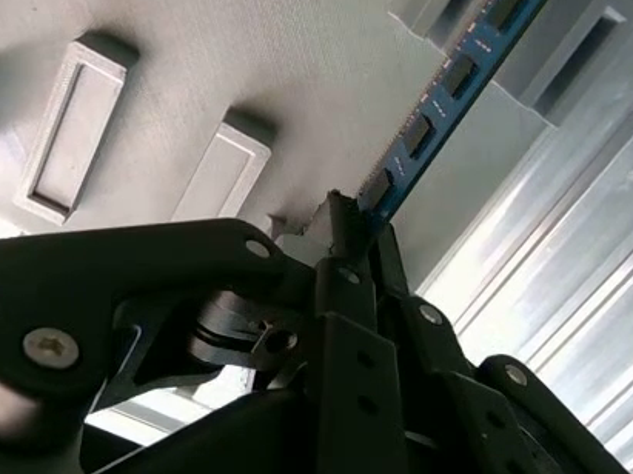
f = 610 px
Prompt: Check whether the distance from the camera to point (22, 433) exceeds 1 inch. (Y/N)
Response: Y

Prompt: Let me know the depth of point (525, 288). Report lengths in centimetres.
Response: 23.1 centimetres

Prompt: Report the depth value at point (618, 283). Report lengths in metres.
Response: 0.230 metres

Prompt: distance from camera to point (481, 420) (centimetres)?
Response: 9.1 centimetres

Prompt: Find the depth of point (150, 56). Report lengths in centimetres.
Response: 18.5 centimetres

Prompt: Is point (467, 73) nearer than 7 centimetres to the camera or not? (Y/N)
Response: N

